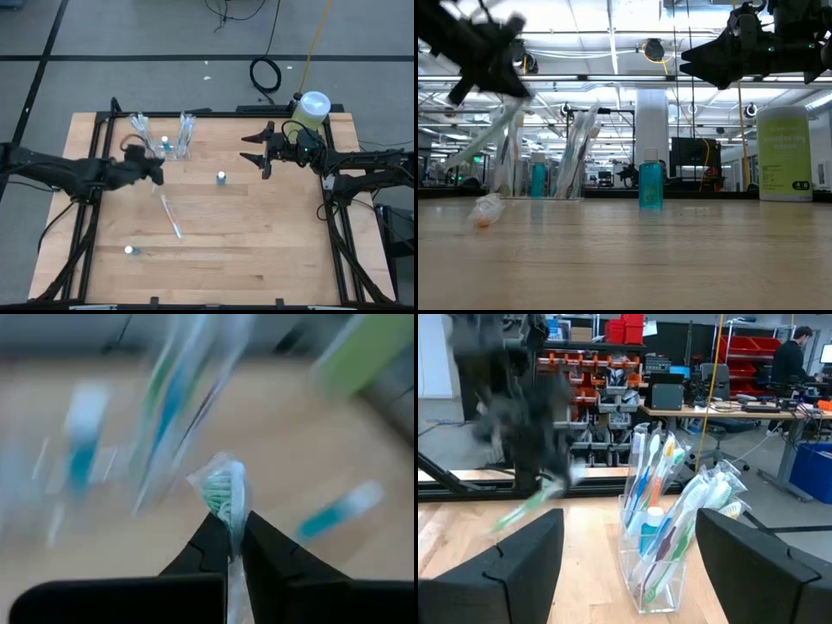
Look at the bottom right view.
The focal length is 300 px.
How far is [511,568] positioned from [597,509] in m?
0.558

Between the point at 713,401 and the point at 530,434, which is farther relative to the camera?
the point at 713,401

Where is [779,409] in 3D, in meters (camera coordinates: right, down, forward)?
(1.245, -0.478, 2.506)

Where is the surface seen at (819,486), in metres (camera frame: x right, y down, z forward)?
(1.674, 0.152, 2.702)

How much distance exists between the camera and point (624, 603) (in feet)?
1.269

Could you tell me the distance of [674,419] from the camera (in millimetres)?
2424

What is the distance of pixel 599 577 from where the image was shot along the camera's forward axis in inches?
16.87

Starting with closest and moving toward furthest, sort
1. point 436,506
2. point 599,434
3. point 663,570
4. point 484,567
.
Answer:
1. point 484,567
2. point 663,570
3. point 436,506
4. point 599,434

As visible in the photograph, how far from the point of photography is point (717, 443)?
10.916ft

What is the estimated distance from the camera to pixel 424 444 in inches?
127.70

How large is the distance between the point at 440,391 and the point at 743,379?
15.736ft

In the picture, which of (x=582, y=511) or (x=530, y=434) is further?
(x=582, y=511)

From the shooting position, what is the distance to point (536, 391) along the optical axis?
0.377 metres

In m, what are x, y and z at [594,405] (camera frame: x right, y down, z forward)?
(-0.232, -0.473, 2.207)

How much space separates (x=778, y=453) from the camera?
12.199 feet

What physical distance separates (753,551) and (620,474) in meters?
0.691

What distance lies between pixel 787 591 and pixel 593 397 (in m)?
2.205

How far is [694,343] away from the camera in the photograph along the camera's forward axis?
4.765 m

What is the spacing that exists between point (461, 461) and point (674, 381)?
7.057 ft

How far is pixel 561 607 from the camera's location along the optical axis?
1.217 feet

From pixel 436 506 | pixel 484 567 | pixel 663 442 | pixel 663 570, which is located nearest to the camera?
pixel 484 567

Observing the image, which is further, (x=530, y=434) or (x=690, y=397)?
(x=690, y=397)

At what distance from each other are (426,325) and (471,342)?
5.412 m
